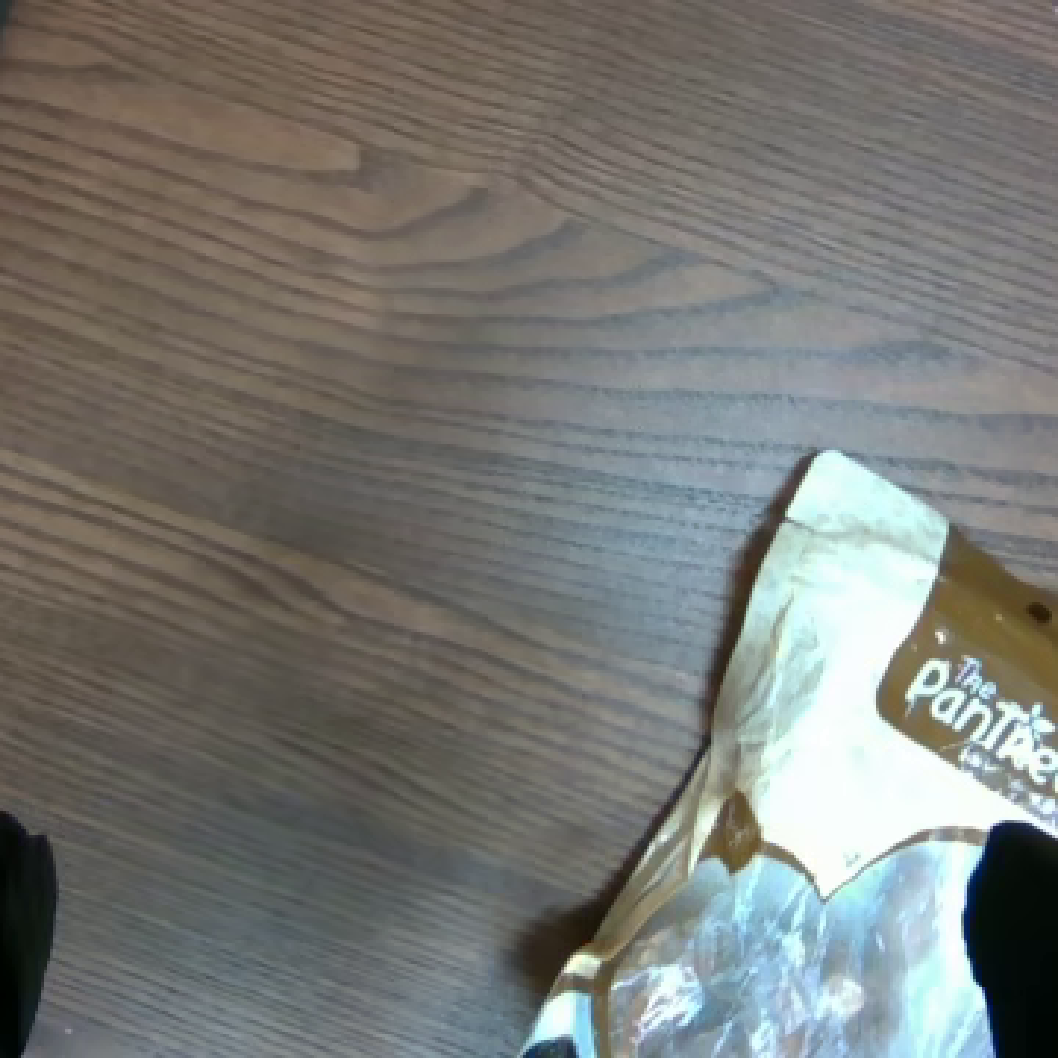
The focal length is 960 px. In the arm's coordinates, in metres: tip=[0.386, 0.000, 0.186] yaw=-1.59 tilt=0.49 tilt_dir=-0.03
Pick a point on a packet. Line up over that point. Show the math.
Packet: at (941, 706)
Where the gripper would land: (486, 663)
Error right in the image ≈ 0.124 m
Error up in the image ≈ -0.008 m
Image right, in the arm's axes = (cos(yaw), sin(yaw)) = (cos(-1.59), sin(-1.59)) = (-0.019, -1.000)
Image up, in the arm's axes = (-sin(yaw), cos(yaw)) = (1.000, -0.019)
Move = error right × image right + error up × image up = 0.124 × (-0.019, -1.000) + (-0.008) × (1.000, -0.019) = (-0.010, -0.124) m
New position = tip + move = (0.386, 0.000) + (-0.010, -0.124) = (0.376, -0.124) m
Distance to move = √((-0.010)² + (-0.124)²) = 0.124 m
Already lined up (within 0.02 m)? 0.124 ≥ 0.02, so no
